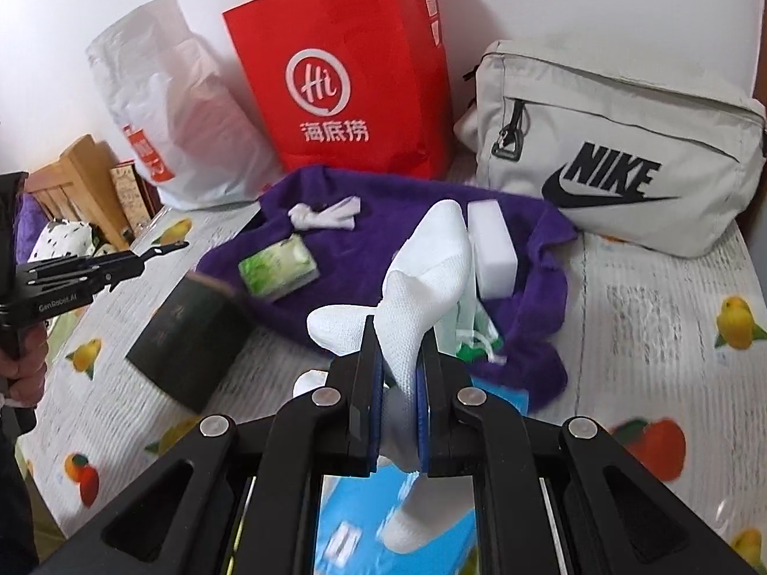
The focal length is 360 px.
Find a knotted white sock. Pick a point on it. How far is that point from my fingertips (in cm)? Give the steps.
Where the fingertips would meet: at (401, 334), depth ≈ 12.9 cm
Knotted white sock: at (327, 215), depth ≈ 41.9 cm
Ahead = object depth - fingertip depth = 41.9 - 12.9 = 29.0 cm
Right of the fingertips ≈ -8.5 cm
Down from the fingertips ≈ -6.0 cm
Distance = √(ahead² + right² + down²) = √(29.0² + (-8.5)² + (-6.0)²) = 30.8 cm
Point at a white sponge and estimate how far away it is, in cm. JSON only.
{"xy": [493, 247], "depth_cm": 29.3}
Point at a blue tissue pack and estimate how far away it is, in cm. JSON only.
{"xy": [364, 509], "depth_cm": 16.0}
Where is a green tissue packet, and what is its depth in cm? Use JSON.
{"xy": [277, 270], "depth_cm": 34.9}
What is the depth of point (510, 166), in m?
0.356
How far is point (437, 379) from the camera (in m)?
0.084
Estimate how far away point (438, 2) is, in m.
0.388
